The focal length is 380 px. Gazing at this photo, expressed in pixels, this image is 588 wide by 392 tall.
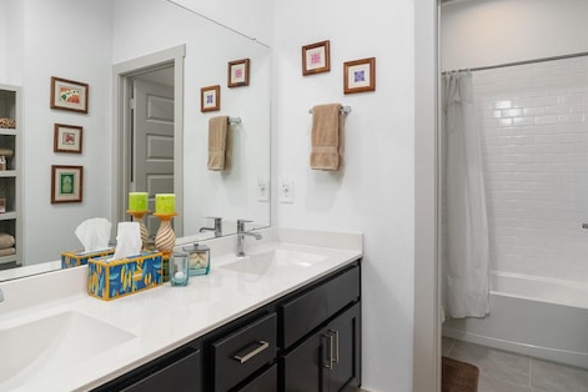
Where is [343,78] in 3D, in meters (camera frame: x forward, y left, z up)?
(1.99, -0.25, 0.61)

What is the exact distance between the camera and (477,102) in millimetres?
3314

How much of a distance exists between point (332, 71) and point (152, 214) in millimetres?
1186

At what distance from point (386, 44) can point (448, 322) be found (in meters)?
2.06

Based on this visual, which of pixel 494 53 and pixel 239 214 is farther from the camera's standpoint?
pixel 494 53

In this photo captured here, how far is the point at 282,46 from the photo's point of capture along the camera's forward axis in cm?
222

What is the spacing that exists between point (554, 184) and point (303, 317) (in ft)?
8.61

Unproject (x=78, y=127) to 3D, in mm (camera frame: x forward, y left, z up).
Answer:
(1286, 758, 239)

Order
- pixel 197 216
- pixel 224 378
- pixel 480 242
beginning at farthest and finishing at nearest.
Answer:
pixel 480 242 → pixel 197 216 → pixel 224 378

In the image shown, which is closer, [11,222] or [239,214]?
[11,222]

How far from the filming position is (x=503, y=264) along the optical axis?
130 inches

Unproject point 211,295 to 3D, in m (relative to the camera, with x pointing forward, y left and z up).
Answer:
(1.28, 0.28, -0.33)

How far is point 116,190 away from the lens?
1.40 meters

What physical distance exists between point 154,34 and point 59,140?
601 mm

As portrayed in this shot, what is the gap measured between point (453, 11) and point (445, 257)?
191cm

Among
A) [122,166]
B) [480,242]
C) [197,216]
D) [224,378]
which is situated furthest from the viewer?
[480,242]

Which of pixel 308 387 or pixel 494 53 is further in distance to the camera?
pixel 494 53

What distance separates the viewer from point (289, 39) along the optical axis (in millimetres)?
2188

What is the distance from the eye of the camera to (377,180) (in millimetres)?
1944

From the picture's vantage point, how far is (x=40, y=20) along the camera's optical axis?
1.16 metres

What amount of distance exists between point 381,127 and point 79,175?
136 centimetres

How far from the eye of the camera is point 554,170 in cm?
312

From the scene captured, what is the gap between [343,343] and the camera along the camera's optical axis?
1810mm
